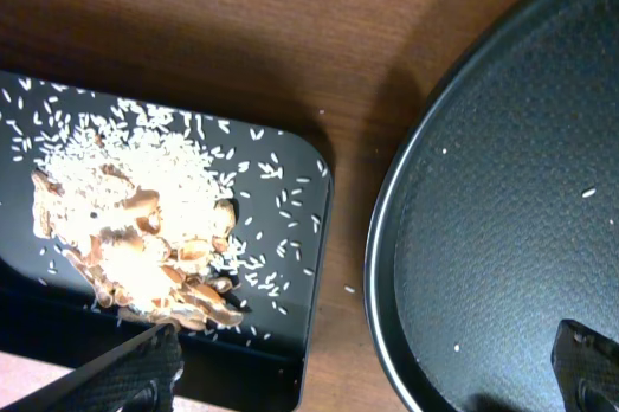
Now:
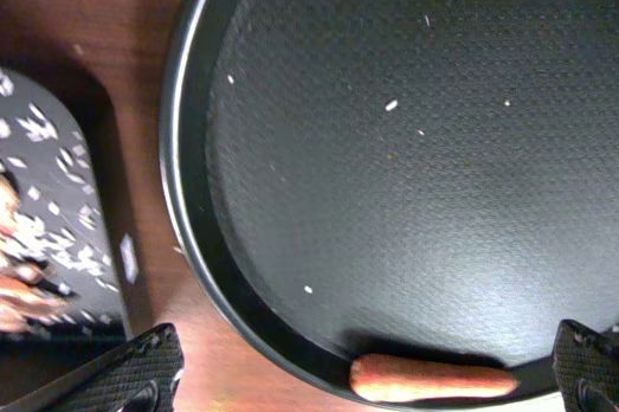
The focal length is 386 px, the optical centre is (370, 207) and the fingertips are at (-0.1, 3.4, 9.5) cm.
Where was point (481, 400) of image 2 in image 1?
out of view
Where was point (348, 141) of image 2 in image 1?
[536, 218]
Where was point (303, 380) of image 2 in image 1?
out of view
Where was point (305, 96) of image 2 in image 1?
[506, 173]
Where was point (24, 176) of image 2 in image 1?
[245, 206]
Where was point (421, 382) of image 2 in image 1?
out of view
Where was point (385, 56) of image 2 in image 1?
[595, 148]
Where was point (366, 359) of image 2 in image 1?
out of view
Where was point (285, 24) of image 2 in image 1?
[507, 110]
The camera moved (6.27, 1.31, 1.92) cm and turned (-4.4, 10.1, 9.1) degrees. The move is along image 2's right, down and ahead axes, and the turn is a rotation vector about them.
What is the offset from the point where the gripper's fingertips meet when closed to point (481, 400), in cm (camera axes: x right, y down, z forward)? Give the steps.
Same point in image 1: out of view, so can't triangulate
Depth by eye ≈ 29.1 cm
Right of the camera ≈ 8.4 cm
Down from the camera ≈ 14.8 cm
From the fingertips = (right, down, depth) − fingertips = (8.4, 14.8, 29.1) − (-0.1, 3.4, 9.5) = (8.5, 11.4, 19.6) cm
If I closed now, would that point be between the fingertips? no
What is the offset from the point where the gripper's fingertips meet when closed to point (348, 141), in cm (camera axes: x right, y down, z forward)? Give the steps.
Same point in image 1: (536, 218)
Lens distortion: small
With the camera's turn undone = (536, 218) rotated by (4.4, -10.1, -9.1) degrees = (458, 169)
Parallax in x = 458 − 348 = 110 px
Pixels from centre = 458 − 370 = 88 px
Depth = (focal length × move right − pixels from centre × move ahead) / parallax = (386 × 6.27 − 88 × 1.92) / 110 = (2420.22 − 168.96) / 110 = 2251.26 / 110 = 20.5 cm
Right of the camera = (x − centre x) × depth / focal length = (348 − 370) × 20.5 / 386 = -1.2 cm
Down from the camera = (y − centre y) × depth / focal length = (141 − 207) × 20.5 / 386 = -3.5 cm
From the fingertips = (right, down, depth) − fingertips = (-1.2, -3.5, 20.5) − (-0.1, 3.4, 9.5) = (-1.1, -6.9, 11.0) cm
If I closed now, would that point be between the fingertips? no
